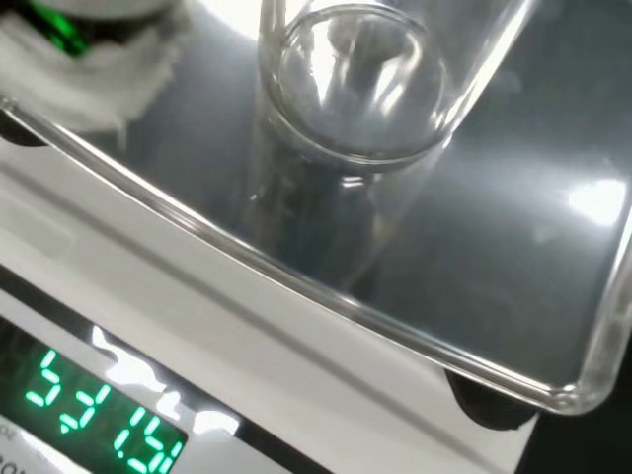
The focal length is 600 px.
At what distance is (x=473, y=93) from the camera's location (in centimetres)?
19.5

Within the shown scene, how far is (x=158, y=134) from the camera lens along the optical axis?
171 millimetres

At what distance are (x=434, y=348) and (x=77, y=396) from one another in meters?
0.094

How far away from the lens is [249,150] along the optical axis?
0.175 m

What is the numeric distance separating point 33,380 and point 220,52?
4.22 inches

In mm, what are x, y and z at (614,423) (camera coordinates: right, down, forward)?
(87, 54, 178)

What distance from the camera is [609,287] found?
6.80 inches

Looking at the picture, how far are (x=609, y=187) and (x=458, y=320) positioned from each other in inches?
2.70

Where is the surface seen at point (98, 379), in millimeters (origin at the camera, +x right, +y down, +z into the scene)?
(-58, 38, 161)

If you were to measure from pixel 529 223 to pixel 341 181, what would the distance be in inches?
2.25

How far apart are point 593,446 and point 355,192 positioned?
100 millimetres

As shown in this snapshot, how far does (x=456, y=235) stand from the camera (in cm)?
17.5

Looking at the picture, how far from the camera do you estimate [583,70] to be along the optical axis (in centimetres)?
20.3

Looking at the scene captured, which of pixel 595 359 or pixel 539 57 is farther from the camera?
pixel 539 57

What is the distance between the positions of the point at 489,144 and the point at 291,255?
0.242 feet

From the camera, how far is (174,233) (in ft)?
0.580

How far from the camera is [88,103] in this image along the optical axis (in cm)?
17.0

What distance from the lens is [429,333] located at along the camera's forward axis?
159 millimetres

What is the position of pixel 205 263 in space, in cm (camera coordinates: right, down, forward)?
(-3.3, 0.7, 17.5)
